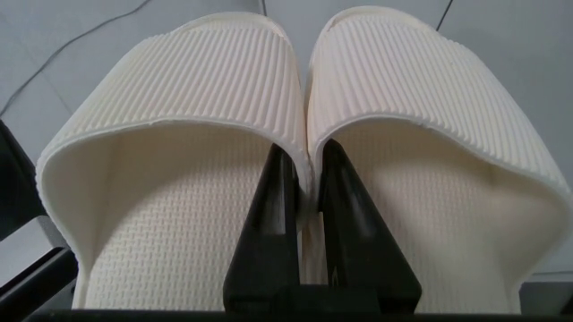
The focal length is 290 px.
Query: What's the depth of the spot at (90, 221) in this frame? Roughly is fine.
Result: around 12 centimetres
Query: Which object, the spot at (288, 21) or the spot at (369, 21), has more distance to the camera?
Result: the spot at (288, 21)
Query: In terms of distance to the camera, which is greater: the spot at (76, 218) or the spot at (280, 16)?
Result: the spot at (280, 16)
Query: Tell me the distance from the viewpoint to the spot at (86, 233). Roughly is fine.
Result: around 12 centimetres
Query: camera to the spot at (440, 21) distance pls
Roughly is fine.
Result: around 30 centimetres
